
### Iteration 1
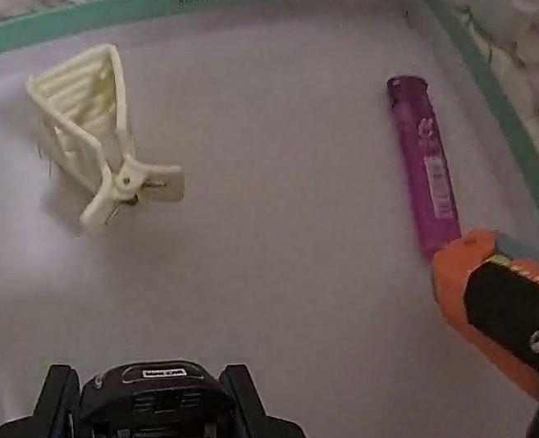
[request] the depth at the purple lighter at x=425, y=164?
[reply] I'd estimate 198 mm.
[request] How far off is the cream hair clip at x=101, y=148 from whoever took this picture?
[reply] About 134 mm.
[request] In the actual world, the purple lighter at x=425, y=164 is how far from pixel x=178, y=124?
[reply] About 100 mm apart.
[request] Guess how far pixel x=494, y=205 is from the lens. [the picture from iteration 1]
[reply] Roughly 214 mm from the viewpoint.

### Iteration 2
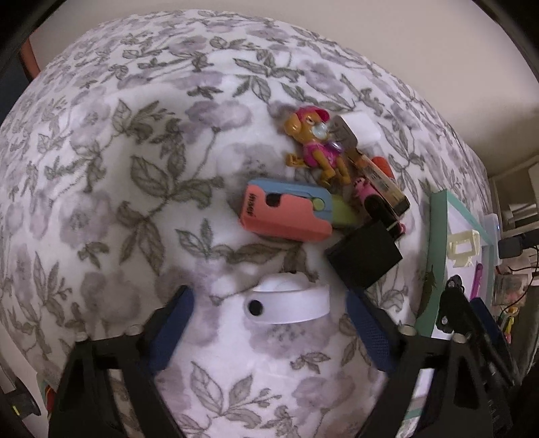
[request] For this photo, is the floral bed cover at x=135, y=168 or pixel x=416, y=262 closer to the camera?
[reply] Closer: the floral bed cover at x=135, y=168
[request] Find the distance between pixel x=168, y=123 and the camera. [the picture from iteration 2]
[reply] About 163 mm from the camera.
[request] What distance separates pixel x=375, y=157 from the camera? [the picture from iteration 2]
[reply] Close to 188 mm.
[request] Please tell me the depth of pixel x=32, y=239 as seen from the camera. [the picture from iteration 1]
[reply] 165 mm, roughly.
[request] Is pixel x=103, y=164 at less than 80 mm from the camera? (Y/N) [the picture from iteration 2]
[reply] N
